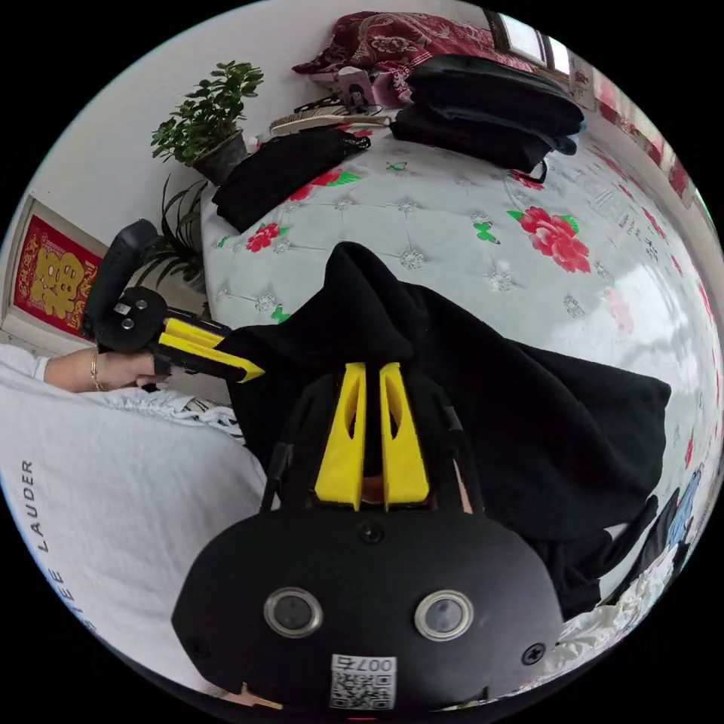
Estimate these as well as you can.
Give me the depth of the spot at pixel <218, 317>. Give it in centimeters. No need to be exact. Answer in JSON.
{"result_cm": 35}
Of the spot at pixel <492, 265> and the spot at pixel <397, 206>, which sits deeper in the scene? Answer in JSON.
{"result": "spot at pixel <397, 206>"}
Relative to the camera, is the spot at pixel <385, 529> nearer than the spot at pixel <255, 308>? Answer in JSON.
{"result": true}
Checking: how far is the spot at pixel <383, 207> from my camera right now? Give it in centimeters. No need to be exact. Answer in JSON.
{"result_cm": 32}
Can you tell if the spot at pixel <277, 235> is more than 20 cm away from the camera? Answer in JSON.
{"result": true}
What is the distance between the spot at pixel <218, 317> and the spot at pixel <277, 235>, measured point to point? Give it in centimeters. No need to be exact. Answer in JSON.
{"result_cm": 20}
